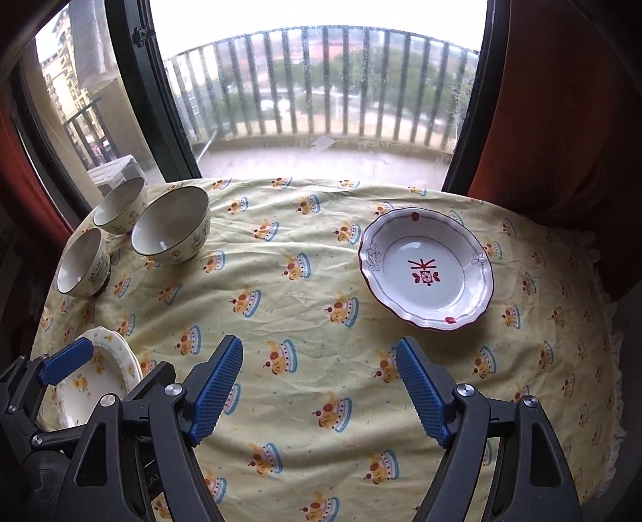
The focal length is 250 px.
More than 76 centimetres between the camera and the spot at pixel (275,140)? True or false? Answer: false
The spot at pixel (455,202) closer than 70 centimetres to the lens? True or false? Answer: true
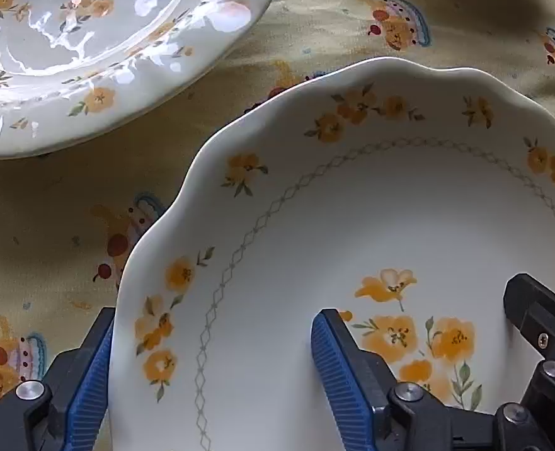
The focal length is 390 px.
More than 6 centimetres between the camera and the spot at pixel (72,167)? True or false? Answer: true
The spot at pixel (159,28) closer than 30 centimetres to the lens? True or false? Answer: true
